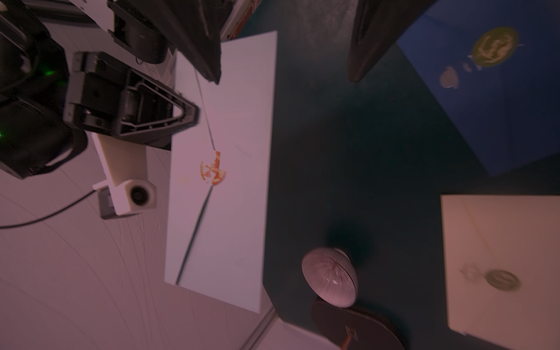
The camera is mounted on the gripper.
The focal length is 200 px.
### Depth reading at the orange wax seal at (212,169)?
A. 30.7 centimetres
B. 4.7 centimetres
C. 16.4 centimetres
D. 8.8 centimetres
C

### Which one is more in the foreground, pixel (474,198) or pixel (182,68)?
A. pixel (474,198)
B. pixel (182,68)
B

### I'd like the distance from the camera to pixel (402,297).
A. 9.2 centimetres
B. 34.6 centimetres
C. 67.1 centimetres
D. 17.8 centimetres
B

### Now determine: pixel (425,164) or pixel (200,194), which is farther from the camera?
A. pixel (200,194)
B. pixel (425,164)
B

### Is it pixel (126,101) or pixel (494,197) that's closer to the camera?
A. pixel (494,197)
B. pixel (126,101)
B

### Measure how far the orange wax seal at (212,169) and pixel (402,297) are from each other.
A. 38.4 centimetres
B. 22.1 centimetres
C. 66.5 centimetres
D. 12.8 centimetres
A

